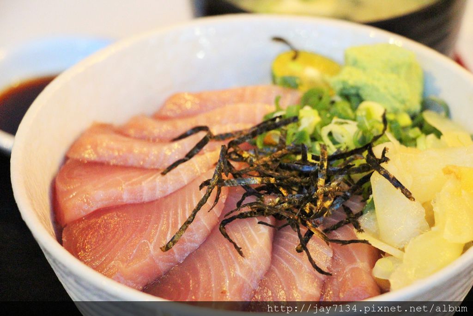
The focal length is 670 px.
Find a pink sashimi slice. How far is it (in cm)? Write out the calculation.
Position in the image: (131, 149)
Edges: (70, 147), (218, 147)
Size in the image = 218 − 70 = 148 px
Real size ≈ 5.0 cm
Depth = focal length × real size / size in the image = 670 × 5.0 / 148 = 22.6 cm
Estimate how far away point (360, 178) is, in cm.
20.8
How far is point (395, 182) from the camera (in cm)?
19.2
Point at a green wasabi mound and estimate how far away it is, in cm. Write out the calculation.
Position in the image: (381, 77)
Edges: (342, 67), (422, 88)
Size in the image = √((422 − 342)² + (88 − 67)²) = 83 px
Real size ≈ 3.0 cm
Depth = focal length × real size / size in the image = 670 × 3.0 / 83 = 24.2 cm
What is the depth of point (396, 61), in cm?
24.6
